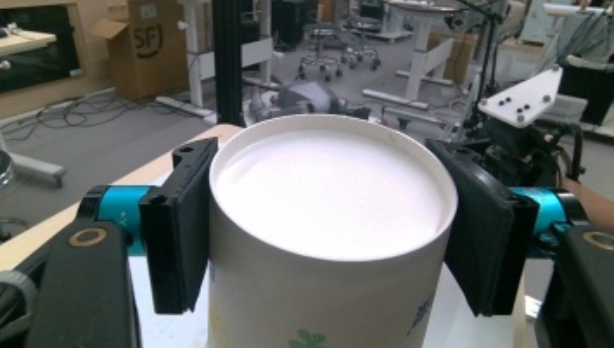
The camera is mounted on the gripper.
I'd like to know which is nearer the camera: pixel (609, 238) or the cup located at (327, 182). pixel (609, 238)
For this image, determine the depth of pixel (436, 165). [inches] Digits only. 3.8
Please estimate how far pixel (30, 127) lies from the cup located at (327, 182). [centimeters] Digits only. 258.9
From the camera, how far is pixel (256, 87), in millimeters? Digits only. 2365
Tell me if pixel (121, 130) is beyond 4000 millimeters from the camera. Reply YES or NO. NO
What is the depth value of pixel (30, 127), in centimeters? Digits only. 209.2
